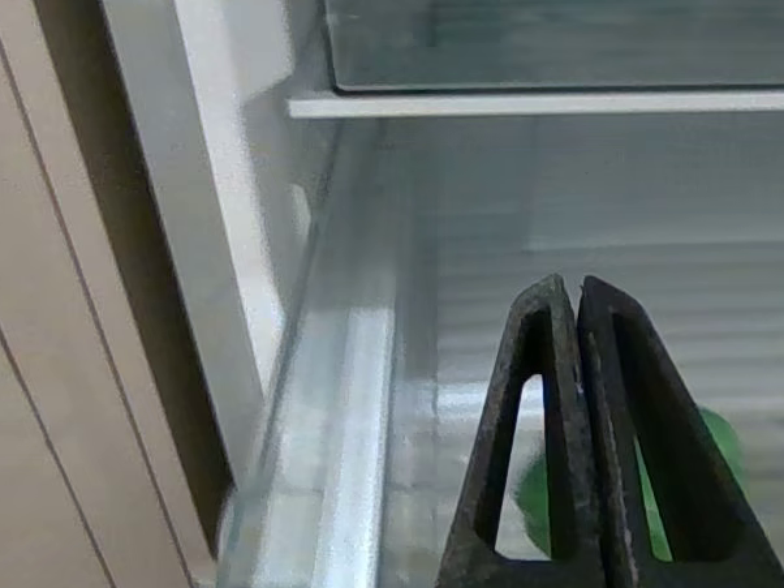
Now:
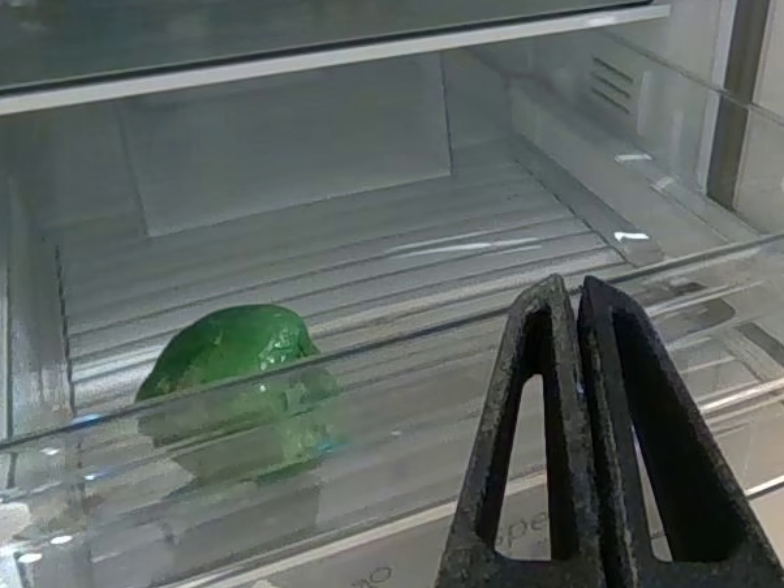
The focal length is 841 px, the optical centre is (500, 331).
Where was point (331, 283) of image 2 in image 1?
[719, 347]
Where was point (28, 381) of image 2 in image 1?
[403, 395]
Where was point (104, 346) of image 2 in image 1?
[468, 367]
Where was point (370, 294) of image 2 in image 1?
[763, 370]
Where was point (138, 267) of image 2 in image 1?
[511, 284]
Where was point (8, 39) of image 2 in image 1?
[465, 33]
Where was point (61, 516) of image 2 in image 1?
out of view
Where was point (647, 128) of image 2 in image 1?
out of view
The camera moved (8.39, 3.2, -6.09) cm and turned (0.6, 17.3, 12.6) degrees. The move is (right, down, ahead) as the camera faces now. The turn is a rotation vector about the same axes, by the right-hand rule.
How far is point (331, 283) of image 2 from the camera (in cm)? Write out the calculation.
In image 1: (719, 347)
Lens distortion: small
With the camera's turn undone = (719, 347) rotated by (-0.6, -17.3, -12.6) degrees = (462, 336)
Disparity in x = 462 - 331 = 131 px
Pixels from centre = 462 - 500 = -38 px
Depth = (focal length * move right - pixels from centre * move ahead) / disparity = (841 * 8.39 - (-38) * (-6.09)) / 131 = (7055.99 - 231.42) / 131 = 6824.57 / 131 = 52.1 cm
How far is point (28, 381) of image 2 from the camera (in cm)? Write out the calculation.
In image 1: (403, 395)
Lens distortion: small
With the camera's turn undone = (403, 395) rotated by (-0.6, -17.3, -12.6) degrees = (149, 460)
Disparity in x = 149 - 28 = 121 px
Pixels from centre = 149 - 500 = -351 px
Depth = (focal length * move right - pixels from centre * move ahead) / disparity = (841 * 8.39 - (-351) * (-6.09)) / 121 = (7055.99 - 2137.59) / 121 = 4918.4 / 121 = 40.6 cm
